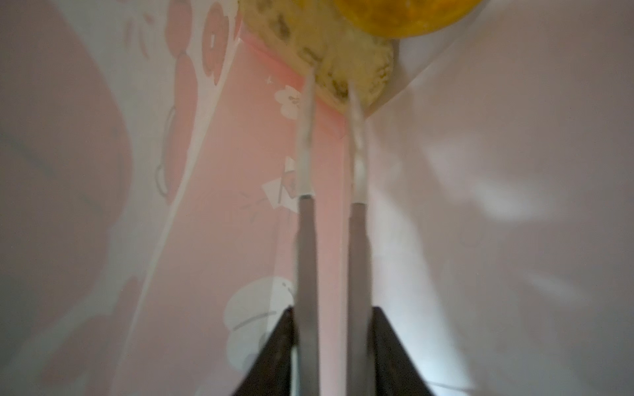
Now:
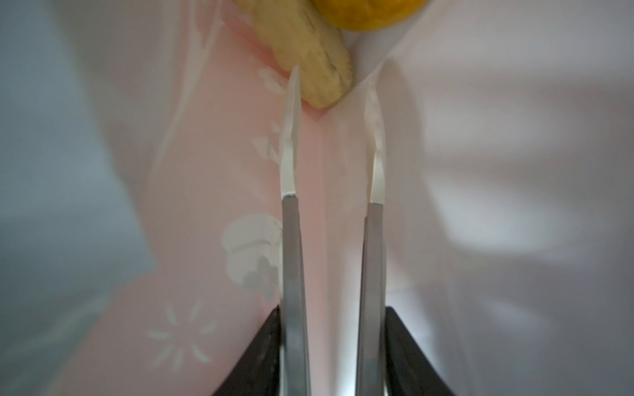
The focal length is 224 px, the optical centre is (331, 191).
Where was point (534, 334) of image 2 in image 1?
out of view
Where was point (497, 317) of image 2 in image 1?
out of view
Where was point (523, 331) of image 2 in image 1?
out of view
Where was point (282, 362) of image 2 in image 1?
on the gripper
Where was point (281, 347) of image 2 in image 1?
on the gripper
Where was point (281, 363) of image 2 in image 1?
on the gripper
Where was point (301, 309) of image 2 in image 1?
moved
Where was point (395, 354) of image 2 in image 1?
on the gripper
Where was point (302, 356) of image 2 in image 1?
moved
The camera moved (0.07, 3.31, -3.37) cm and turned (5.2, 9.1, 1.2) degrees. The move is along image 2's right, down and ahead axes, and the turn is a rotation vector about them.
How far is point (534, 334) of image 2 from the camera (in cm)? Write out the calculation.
Match in image 1: out of view, so can't triangulate
Depth by eye ≈ 10.7 cm
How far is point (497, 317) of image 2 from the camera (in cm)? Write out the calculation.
Match in image 1: out of view, so can't triangulate
Depth by eye ≈ 11.8 cm
